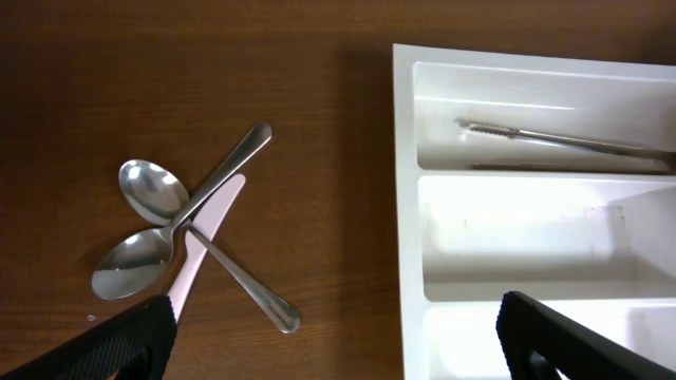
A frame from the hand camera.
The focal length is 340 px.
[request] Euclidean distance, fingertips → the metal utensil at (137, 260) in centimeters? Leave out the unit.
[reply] 23.6
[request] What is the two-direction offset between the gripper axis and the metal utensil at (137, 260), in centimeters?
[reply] 15.9 left and 9.5 down
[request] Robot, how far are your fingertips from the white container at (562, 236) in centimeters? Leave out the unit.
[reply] 31.5
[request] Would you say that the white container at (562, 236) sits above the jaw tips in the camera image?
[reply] yes
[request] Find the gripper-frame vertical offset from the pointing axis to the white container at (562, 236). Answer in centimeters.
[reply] 11.1 down
